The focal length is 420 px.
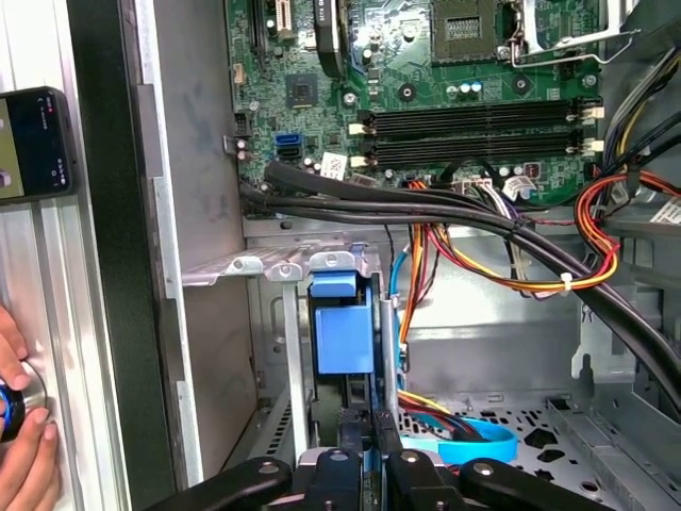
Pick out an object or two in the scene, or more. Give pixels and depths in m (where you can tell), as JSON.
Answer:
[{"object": "motherboard", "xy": [426, 64], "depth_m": 0.283}, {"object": "flat blue cable", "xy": [491, 451]}, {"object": "disk", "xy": [343, 325], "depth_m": 0.163}, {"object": "metal drive cage", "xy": [278, 263], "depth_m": 0.163}]

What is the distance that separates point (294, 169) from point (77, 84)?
11.2 centimetres

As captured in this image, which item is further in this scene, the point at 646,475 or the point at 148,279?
the point at 646,475

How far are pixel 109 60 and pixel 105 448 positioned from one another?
34.0cm

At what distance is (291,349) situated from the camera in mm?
170

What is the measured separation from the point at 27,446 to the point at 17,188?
206mm

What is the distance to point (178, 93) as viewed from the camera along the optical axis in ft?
0.71

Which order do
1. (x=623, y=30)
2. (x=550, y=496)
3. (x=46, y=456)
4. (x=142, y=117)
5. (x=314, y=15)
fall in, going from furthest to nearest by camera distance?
(x=46, y=456) > (x=623, y=30) > (x=314, y=15) > (x=142, y=117) > (x=550, y=496)

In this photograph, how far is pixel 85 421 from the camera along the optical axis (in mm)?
357

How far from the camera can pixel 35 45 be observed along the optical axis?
316 mm

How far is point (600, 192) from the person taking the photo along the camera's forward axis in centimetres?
27.3

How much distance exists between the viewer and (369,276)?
0.553 ft

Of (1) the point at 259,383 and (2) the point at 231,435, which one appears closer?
(2) the point at 231,435

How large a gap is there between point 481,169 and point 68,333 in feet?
1.15

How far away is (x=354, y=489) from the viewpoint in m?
0.10

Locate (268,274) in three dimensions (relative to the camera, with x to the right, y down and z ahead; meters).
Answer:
(-0.028, 0.005, 0.163)

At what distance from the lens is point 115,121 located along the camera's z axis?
0.14 metres

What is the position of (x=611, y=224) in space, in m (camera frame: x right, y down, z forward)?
(0.170, -0.023, 0.262)
